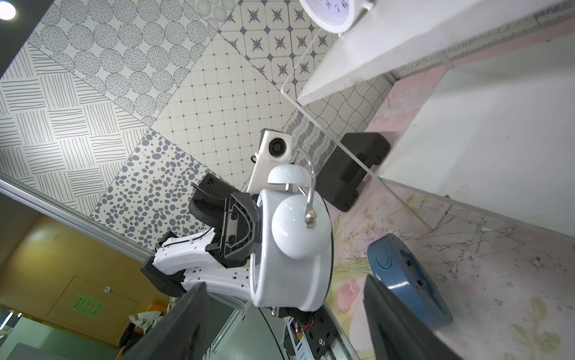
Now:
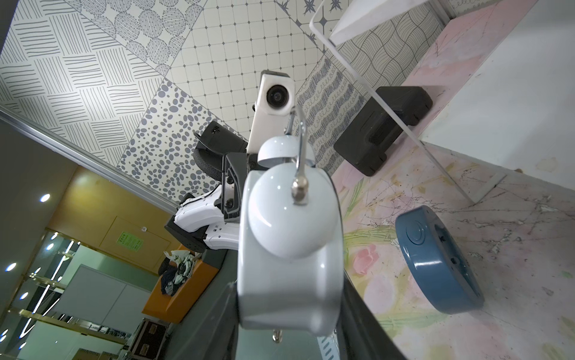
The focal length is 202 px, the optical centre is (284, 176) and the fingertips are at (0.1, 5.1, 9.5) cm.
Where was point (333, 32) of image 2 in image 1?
[301, 94]
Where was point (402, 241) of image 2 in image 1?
[374, 268]
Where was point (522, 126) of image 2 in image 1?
[447, 162]
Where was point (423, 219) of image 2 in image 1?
[389, 245]
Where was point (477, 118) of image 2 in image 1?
[417, 156]
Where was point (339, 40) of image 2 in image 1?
[305, 101]
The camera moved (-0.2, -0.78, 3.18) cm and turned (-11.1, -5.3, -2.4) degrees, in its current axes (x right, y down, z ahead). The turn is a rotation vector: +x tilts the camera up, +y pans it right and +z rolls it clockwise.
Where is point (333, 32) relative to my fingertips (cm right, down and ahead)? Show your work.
Same point in image 1: (301, 94)
Lens distortion: small, but non-square pixels can throw off triangulation
Depth ~ 20.4 cm
Right of the camera ~ 4.9 cm
Down from the camera ~ -13.5 cm
Offset = (right, down, depth) - fingertips = (4.9, -13.5, 20.4) - (0.1, 5.1, 9.5) = (4.8, -18.6, 10.9) cm
Would the fingertips close on that exact spot? no
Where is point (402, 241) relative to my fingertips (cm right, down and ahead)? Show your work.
Same point in image 1: (374, 268)
Lens distortion: small
Without the rotation = (374, 268) rotated by (11.1, 5.3, 2.4) degrees = (387, 231)
Disparity in x = 387 - 402 = -15 px
Pixels from centre = 387 - 284 = 103 px
Depth = (focal length * move right - pixels from centre * move ahead) / disparity = (202 * (-0.2) - 103 * 3.18) / (-15) = (-40.4 - 327.54) / (-15) = -367.94 / (-15) = 24.5 cm
Right of the camera ~ 14.4 cm
Down from the camera ~ 7.5 cm
Offset = (right, down, depth) - fingertips = (14.4, 7.5, 24.5) - (0.1, 5.1, 9.5) = (14.3, 2.4, 15.0) cm
Would the fingertips close on that exact spot? no
